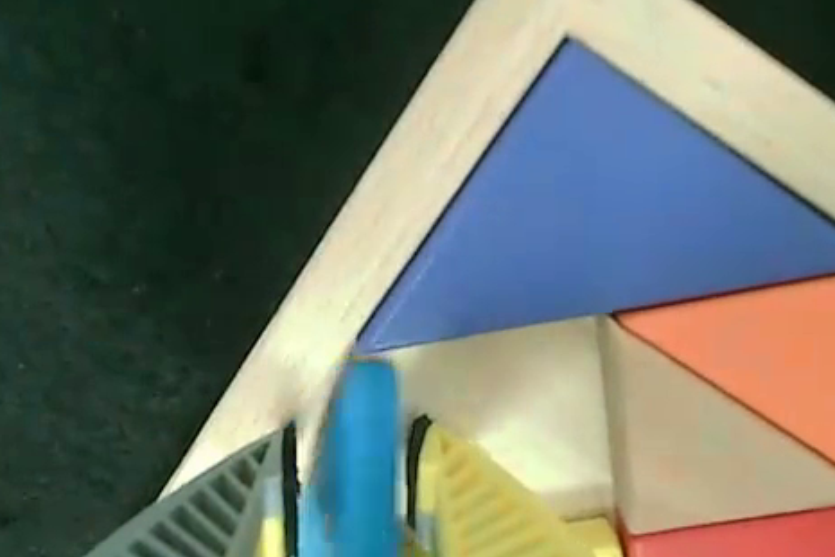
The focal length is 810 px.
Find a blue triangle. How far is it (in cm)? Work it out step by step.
Position in the image: (602, 205)
Edges: (572, 41), (617, 309)
Span in pixels = sqrt((617 - 572)**2 + (309 - 41)**2) = 272 px
Physical span ~ 3.8 cm
Depth = focal length * physical span / span in pixels = 810 * 3.8 / 272 = 11.3 cm
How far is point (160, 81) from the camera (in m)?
0.11
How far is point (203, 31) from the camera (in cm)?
11.1
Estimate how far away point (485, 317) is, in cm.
12.3
